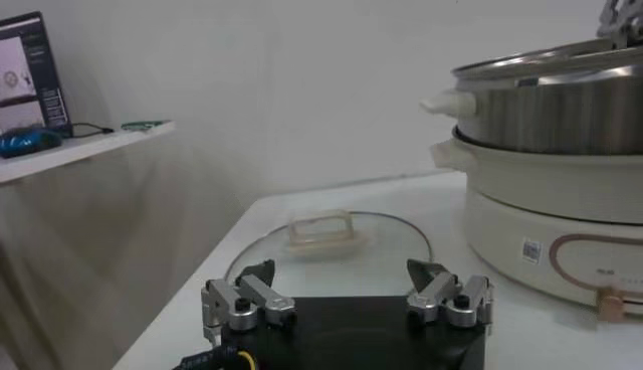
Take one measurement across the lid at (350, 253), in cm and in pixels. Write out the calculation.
Actual size ≈ 28.4 cm
Edges: (241, 253), (430, 253)
Size in pixels = 430 - 241 = 189 px
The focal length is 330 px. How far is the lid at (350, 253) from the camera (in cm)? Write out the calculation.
Distance = focal length × actual size / size in pixels = 330 × 28.4 / 189 = 49.6 cm
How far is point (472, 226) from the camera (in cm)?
39.1
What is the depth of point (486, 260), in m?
0.374
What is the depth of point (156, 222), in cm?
85.5
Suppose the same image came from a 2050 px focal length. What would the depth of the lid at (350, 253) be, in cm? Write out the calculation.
Distance = focal length × actual size / size in pixels = 2050 × 28.4 / 189 = 308.0 cm
